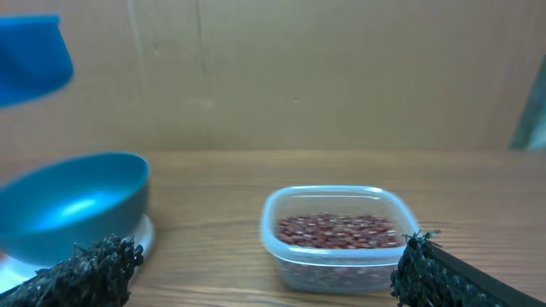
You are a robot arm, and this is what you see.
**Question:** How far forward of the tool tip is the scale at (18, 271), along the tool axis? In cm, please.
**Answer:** 13.5 centimetres

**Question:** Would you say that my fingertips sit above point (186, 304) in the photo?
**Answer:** yes

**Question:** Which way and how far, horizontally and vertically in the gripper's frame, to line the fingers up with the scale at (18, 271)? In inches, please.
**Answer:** 10.4 inches to the left; 6.4 inches down

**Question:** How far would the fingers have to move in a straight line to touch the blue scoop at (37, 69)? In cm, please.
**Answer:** 19.6 centimetres

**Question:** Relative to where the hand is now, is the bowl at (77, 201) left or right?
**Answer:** left

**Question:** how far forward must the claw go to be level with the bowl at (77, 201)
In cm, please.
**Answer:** 23.9 centimetres

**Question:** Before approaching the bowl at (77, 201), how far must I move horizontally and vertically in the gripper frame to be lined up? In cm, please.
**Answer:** 26.6 centimetres to the left; 14.7 centimetres down

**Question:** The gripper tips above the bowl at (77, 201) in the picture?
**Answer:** no

